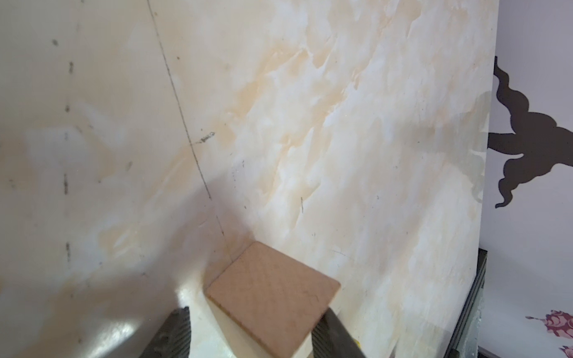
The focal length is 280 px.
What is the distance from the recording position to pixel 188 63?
7.9 cm

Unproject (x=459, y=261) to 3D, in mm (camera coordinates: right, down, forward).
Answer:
(247, 113, 455)

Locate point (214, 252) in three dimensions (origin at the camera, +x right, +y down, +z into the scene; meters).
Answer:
(-0.027, 0.025, 0.098)

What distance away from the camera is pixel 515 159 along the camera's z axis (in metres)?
0.552

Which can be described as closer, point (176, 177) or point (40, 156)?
point (40, 156)

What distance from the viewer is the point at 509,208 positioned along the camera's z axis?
59.6 cm

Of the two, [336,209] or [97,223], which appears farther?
[336,209]

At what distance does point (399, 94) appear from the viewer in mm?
200

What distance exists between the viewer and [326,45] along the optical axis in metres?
0.129

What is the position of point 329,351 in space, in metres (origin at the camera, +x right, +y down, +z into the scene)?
(0.011, 0.043, 0.079)

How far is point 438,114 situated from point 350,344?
244 mm

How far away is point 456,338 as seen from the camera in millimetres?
520

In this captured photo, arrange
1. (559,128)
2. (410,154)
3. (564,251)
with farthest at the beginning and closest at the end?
(564,251) → (559,128) → (410,154)

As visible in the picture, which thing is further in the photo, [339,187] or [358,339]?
[358,339]

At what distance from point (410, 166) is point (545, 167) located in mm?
442

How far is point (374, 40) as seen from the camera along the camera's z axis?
16.2 cm

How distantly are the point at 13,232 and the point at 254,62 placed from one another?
0.272 feet

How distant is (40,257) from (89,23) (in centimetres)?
5.3

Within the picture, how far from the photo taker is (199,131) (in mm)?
85

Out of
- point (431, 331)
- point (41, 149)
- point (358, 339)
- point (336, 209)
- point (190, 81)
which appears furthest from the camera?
point (431, 331)

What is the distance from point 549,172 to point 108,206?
2.184 feet

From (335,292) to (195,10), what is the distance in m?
0.092

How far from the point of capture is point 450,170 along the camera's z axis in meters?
0.339
